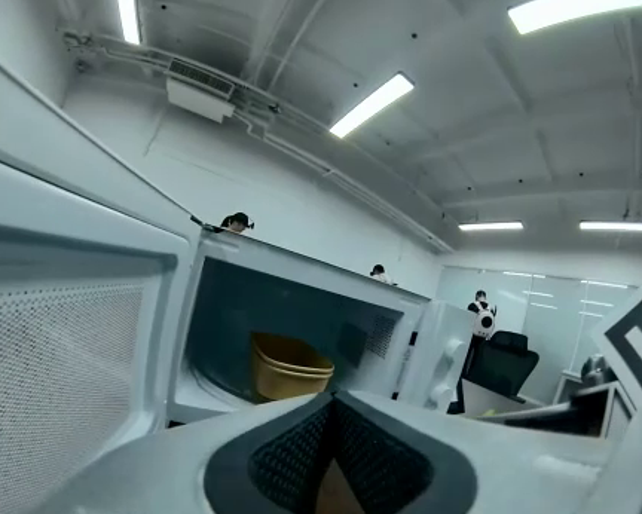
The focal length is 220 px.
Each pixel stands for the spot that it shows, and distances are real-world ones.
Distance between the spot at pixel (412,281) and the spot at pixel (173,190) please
around 502 centimeters
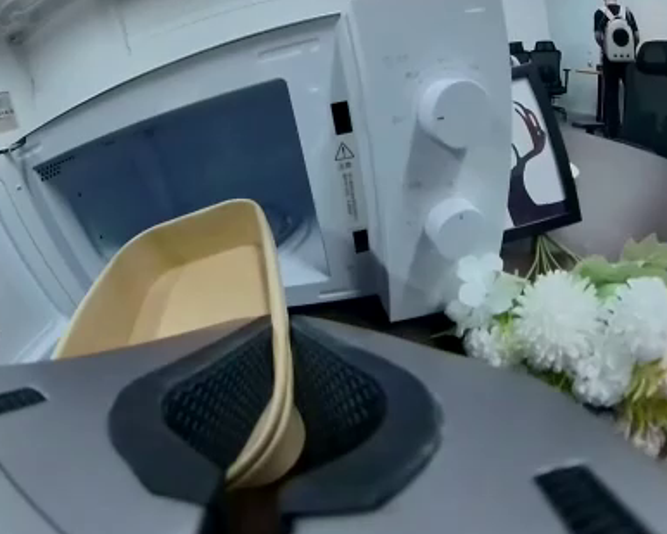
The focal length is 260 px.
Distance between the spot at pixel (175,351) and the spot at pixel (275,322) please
around 4 centimeters
